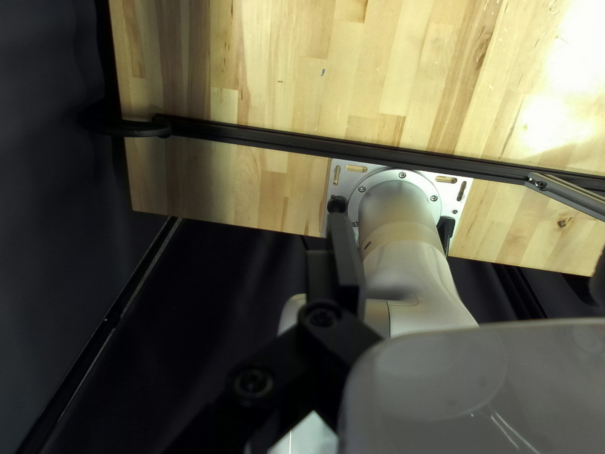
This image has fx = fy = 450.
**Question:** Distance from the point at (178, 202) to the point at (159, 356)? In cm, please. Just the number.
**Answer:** 27.9

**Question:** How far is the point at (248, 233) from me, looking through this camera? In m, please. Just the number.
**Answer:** 0.987

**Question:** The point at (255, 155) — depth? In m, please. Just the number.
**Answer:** 0.606

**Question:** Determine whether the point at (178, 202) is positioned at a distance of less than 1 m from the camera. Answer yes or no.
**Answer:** yes

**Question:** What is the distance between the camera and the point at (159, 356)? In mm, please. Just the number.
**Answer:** 750

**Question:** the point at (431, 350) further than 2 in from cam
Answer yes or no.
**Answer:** yes

